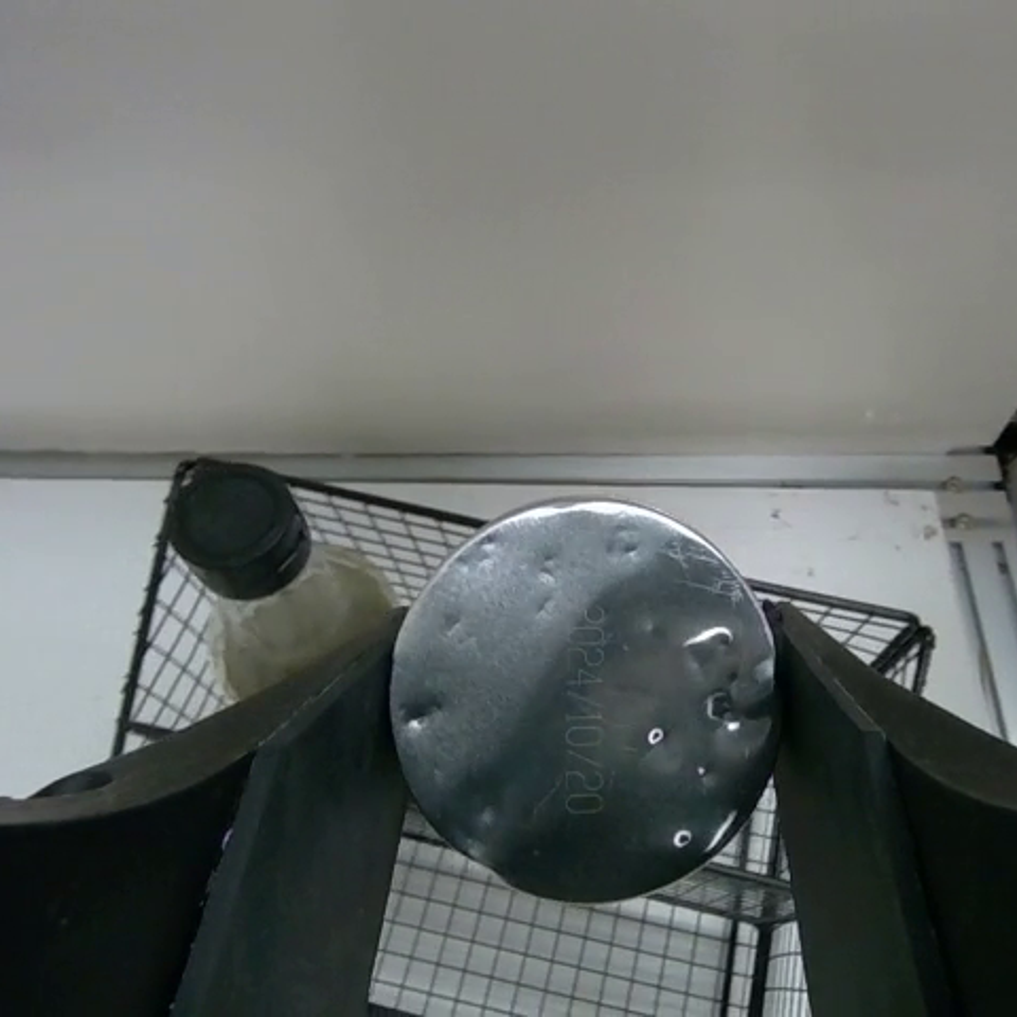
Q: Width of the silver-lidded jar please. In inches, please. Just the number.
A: 2.1
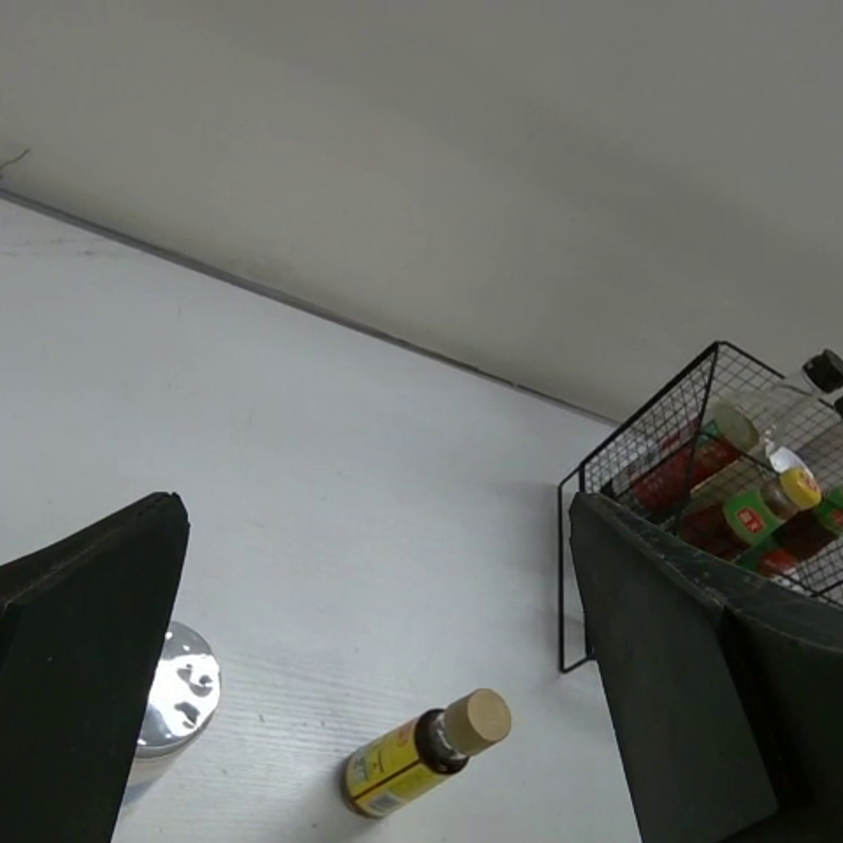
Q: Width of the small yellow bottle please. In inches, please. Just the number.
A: 1.4
